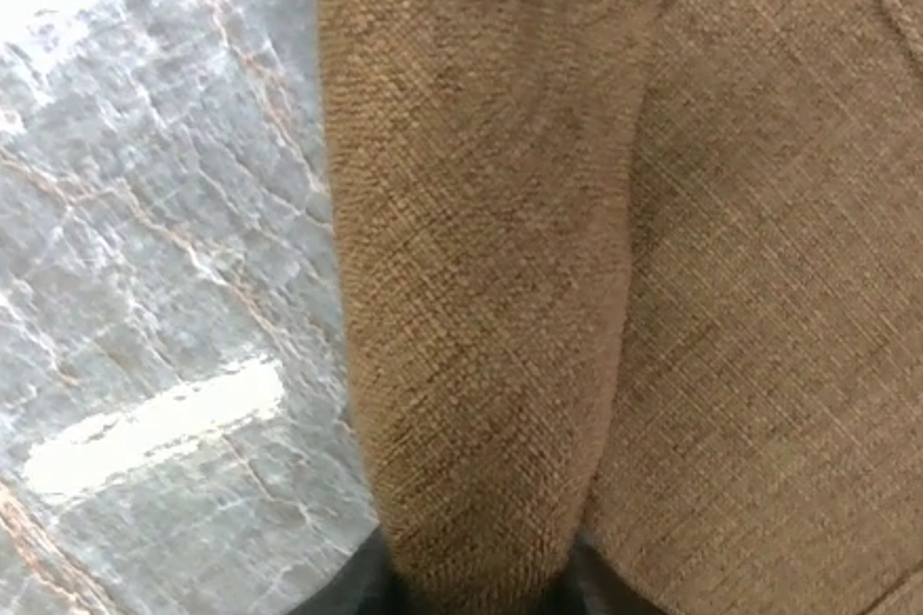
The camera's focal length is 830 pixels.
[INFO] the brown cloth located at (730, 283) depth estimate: 14.2 cm
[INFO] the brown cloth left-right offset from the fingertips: Right 4.4 cm
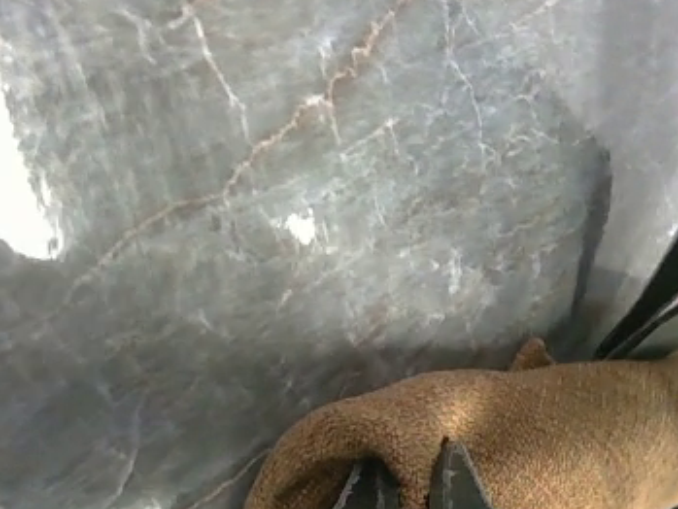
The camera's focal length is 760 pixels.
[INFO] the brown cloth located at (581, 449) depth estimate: 17.3 cm
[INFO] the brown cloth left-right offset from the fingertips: Right 3.7 cm
